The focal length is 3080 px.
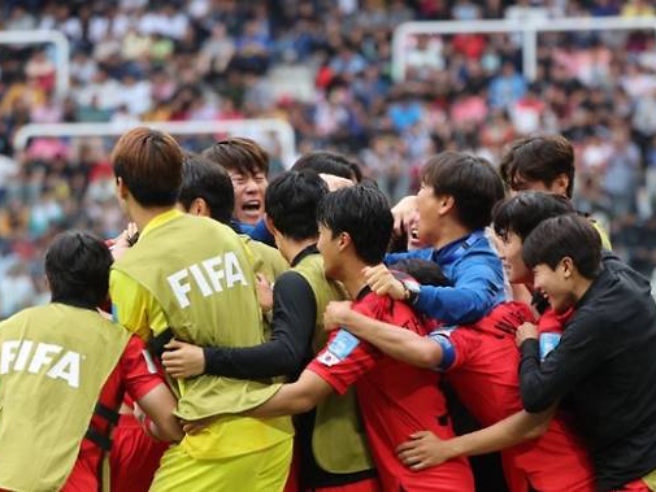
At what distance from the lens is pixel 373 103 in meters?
42.4

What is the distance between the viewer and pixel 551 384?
34.8ft

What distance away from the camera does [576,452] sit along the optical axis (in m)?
11.2

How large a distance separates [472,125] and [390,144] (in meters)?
1.28

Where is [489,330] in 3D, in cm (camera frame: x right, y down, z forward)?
(59, 31, 1134)

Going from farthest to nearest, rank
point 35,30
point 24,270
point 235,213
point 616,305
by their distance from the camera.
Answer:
point 35,30, point 24,270, point 235,213, point 616,305

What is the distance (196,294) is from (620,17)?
110ft

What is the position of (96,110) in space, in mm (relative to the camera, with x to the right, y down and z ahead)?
(-3289, -1922, 43781)

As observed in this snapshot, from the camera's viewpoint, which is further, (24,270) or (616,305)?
(24,270)

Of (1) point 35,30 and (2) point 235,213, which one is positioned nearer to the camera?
(2) point 235,213

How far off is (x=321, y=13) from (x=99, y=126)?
7613mm

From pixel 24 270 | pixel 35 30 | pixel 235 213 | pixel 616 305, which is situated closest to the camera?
pixel 616 305

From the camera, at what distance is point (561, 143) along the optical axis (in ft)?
41.3

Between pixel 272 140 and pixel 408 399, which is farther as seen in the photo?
pixel 272 140

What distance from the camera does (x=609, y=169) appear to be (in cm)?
3691

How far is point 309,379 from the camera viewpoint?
35.7ft

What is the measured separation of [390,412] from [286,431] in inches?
15.5

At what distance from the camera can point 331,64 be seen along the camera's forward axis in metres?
44.8

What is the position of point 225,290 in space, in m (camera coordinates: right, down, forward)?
(-0.37, 0.16, 11.03)

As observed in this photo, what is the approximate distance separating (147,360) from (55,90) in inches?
1325

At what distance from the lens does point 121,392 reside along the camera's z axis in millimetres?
11367

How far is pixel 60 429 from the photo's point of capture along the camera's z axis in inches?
431

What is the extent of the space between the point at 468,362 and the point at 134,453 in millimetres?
1643
